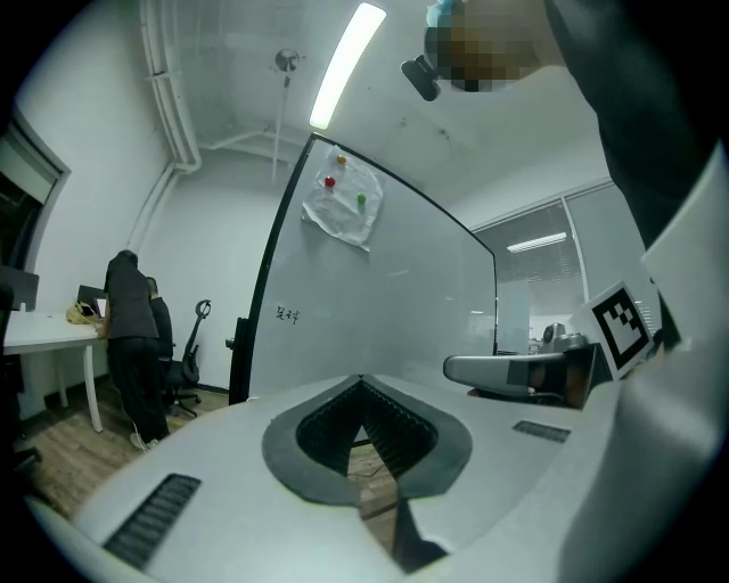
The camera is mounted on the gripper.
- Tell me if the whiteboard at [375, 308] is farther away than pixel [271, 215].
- No.
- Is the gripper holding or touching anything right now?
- No, the gripper doesn't appear to be holding anything, and only the floor shows through its opening.
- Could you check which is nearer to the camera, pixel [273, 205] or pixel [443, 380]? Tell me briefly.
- Pixel [443, 380].
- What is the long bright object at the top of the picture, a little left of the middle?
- It is a lit ceiling light.
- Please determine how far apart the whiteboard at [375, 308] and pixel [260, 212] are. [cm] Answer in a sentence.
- They're about 240.2 cm apart.
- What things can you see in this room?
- There is a whiteboard with a paper pinned to it, a white desk, an office chair, people, a ceiling light, pipes, windows and a black-and-white square marker.
